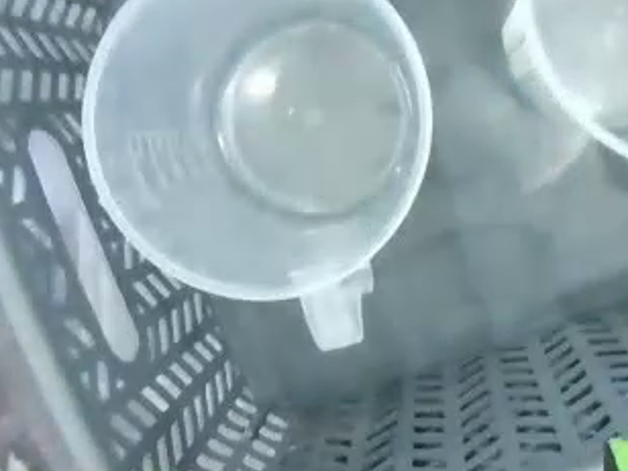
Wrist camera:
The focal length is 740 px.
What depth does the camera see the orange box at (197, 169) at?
Not visible
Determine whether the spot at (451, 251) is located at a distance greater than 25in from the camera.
No
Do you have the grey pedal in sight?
No
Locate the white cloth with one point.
White cloth not found
